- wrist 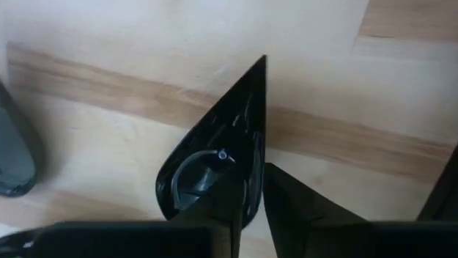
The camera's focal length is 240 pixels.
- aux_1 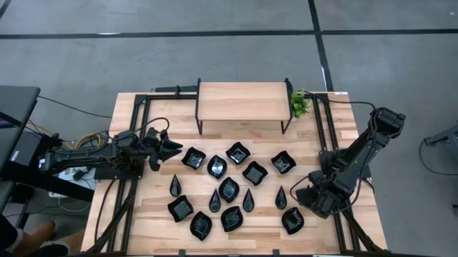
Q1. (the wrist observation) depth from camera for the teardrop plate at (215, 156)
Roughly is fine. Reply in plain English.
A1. Relative to the camera, the teardrop plate at (215, 156) sits at a depth of 0.10 m.

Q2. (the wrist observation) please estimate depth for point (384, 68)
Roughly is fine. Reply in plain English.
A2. From the look of it, point (384, 68) is 0.10 m from the camera.

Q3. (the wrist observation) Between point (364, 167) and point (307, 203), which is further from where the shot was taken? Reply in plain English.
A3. Of point (307, 203) and point (364, 167), the one with the larger depth is point (364, 167).

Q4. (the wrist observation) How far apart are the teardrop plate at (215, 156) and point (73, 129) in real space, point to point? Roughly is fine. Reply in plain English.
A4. In the real scene, the teardrop plate at (215, 156) and point (73, 129) are separated by 0.08 m, point to point.

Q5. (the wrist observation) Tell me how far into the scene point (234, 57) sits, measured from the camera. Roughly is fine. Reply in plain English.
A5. The camera's distance to point (234, 57) comes out to 0.10 m.

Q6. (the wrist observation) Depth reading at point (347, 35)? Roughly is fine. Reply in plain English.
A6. The scene depth at point (347, 35) is 0.09 m.

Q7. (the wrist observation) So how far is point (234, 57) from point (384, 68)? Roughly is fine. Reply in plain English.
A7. Measured in 3D, the distance from point (234, 57) to point (384, 68) is 0.06 m.

